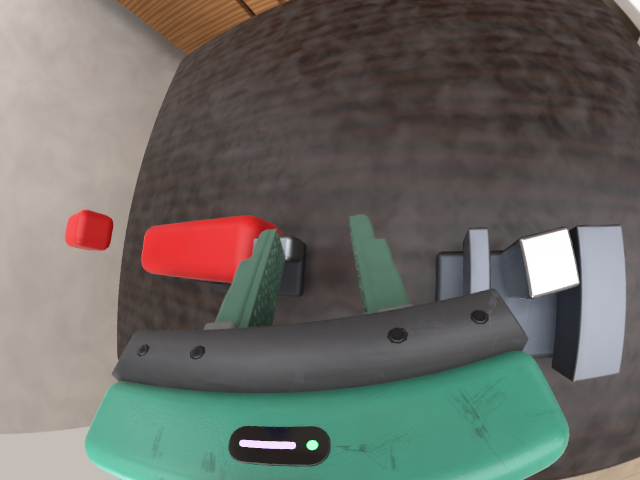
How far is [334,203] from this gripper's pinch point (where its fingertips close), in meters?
0.223

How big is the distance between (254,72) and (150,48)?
2358 millimetres

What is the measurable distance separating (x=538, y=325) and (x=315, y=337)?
10.96 inches

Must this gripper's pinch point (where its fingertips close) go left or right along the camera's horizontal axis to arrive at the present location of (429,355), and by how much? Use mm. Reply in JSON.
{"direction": "right", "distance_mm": 25}

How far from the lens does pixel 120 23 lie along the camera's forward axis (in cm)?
137.0

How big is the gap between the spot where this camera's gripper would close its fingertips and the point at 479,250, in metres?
0.145

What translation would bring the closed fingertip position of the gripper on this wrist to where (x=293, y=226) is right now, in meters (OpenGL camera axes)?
(-0.036, 0.018, -0.238)

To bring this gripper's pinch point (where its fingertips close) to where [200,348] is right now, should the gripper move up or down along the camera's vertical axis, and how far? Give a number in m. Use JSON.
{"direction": "down", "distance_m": 0.030}

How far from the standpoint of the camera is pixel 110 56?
54.99 inches

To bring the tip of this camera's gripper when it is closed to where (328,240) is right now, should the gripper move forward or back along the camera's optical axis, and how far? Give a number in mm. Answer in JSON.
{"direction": "forward", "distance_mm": 210}

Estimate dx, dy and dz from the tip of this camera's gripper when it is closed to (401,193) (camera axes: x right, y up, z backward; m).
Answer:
(0.106, 0.058, -0.179)

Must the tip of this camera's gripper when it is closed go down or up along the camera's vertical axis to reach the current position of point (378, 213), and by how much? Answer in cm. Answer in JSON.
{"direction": "up", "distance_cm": 3.2}

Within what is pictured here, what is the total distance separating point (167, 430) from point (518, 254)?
0.783ft

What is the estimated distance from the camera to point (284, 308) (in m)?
0.371

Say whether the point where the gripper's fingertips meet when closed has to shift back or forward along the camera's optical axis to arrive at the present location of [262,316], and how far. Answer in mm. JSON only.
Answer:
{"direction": "back", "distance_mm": 51}

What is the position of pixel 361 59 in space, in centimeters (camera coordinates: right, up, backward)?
(7.4, 32.0, -40.3)

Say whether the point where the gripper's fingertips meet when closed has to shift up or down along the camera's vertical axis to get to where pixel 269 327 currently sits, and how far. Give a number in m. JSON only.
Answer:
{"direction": "down", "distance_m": 0.024}

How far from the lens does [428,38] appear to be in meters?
0.355

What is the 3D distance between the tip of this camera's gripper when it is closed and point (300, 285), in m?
0.211

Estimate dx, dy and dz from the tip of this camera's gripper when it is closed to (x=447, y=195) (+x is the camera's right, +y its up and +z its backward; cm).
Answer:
(15.9, 5.3, -15.3)
